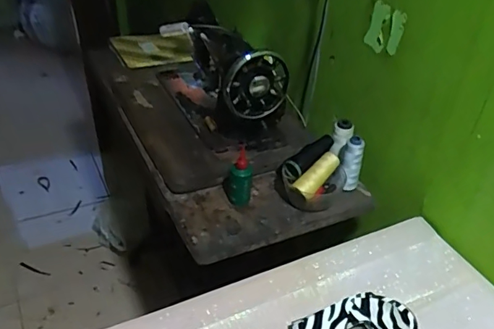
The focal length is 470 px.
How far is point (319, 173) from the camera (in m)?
0.886
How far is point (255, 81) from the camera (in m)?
0.903
